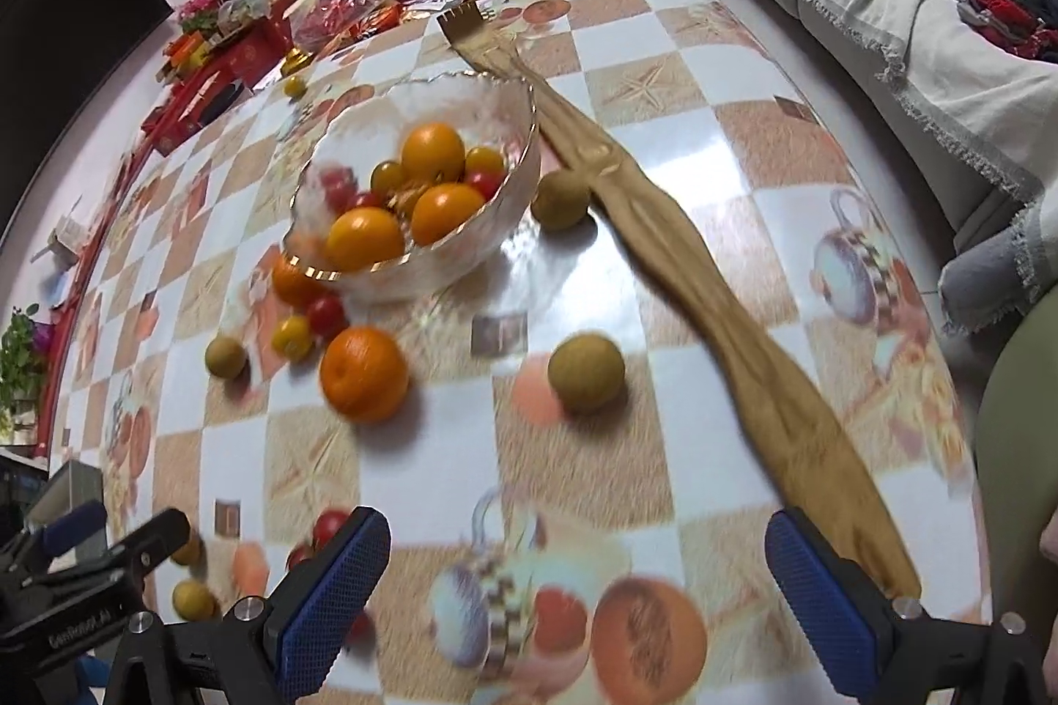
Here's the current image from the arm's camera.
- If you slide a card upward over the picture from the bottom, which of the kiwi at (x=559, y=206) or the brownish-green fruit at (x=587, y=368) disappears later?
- The kiwi.
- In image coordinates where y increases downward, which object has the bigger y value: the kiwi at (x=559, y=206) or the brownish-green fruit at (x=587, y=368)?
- The brownish-green fruit.
